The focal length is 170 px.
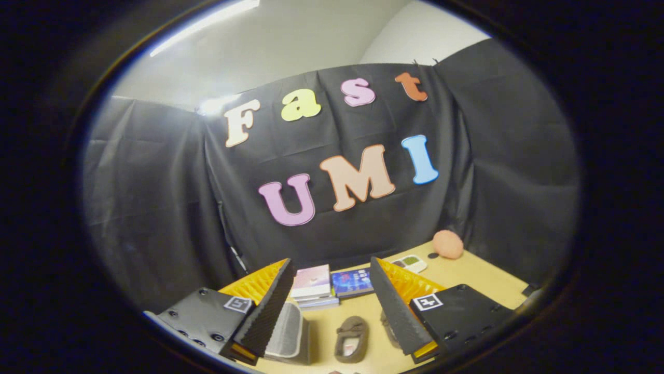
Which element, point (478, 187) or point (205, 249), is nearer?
point (205, 249)

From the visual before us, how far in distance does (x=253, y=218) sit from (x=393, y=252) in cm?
87.4

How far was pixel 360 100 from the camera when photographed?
35.33 inches

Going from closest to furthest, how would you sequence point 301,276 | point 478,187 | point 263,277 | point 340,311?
point 263,277 → point 340,311 → point 301,276 → point 478,187

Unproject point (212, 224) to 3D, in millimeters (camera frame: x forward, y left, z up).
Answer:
(819, 744, -214)

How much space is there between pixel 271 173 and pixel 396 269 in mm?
923

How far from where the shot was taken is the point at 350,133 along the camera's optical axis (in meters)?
0.903

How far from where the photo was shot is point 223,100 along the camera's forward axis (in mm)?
870

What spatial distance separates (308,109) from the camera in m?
0.894

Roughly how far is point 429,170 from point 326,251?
0.830m

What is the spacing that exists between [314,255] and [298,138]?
2.568ft

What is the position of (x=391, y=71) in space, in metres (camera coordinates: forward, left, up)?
(0.884, -0.410, 1.025)

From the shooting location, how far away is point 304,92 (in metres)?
0.885

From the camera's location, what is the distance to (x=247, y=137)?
899 mm

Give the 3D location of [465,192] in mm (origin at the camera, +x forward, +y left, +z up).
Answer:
(896, -857, 6)

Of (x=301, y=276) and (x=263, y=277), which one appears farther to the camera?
(x=301, y=276)

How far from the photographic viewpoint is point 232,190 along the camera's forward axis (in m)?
0.918

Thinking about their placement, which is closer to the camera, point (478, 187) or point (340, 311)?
point (340, 311)

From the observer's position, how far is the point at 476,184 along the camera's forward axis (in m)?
0.871

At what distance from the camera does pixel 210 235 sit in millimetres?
778

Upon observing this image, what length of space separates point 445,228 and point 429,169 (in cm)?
44.9

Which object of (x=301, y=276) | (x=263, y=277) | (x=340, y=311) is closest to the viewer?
(x=263, y=277)

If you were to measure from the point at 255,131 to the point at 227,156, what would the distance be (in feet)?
0.845
